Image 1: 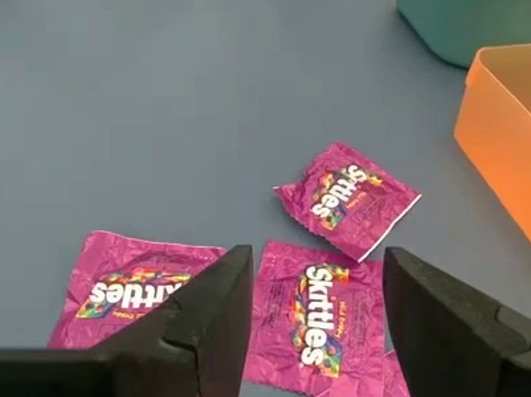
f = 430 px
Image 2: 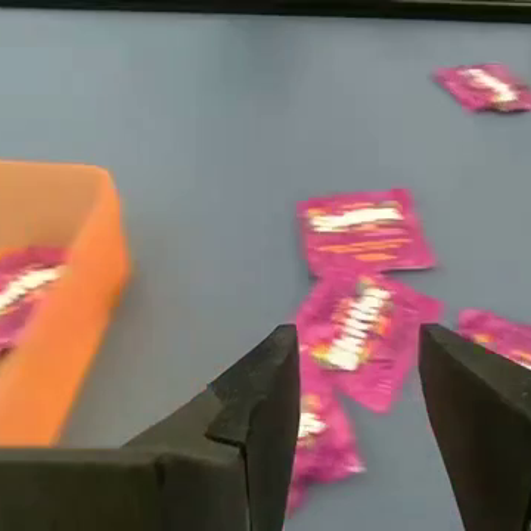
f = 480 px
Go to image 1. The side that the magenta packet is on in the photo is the right.
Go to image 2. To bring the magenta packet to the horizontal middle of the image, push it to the left.
